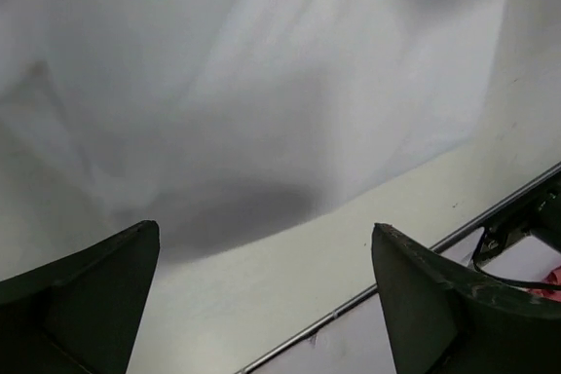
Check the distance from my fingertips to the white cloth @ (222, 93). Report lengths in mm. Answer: 67
